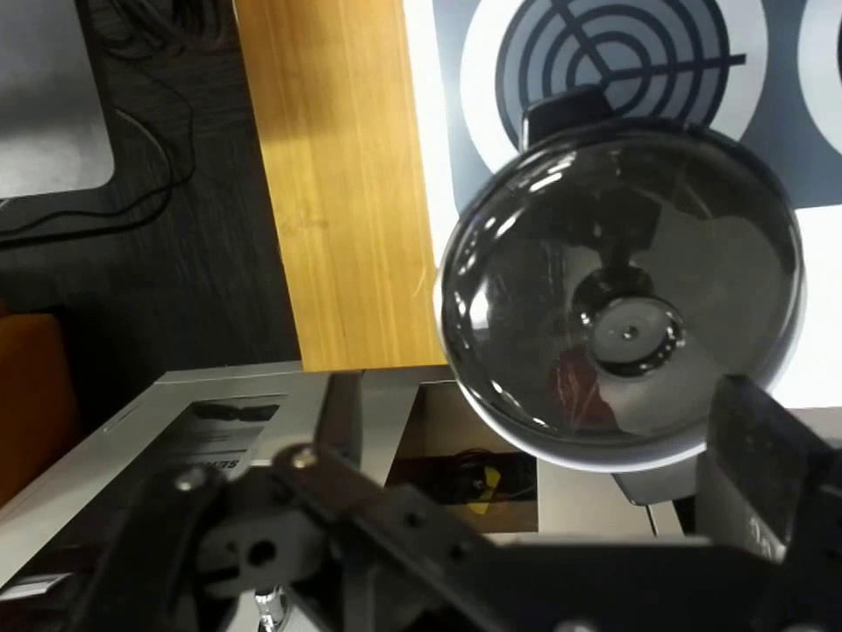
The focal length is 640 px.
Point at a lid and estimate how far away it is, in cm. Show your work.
Pixel: (619, 288)
Edges: (490, 422), (752, 156)
Apparent span = √((752 − 490)² + (422 − 156)²) = 373 px
Physical span ≈ 12.1 cm
Depth = focal length × physical span / apparent span = 640 × 12.1 / 373 = 20.8 cm
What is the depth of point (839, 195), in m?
0.26
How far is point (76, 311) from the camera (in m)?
1.31
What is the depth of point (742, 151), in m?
0.20
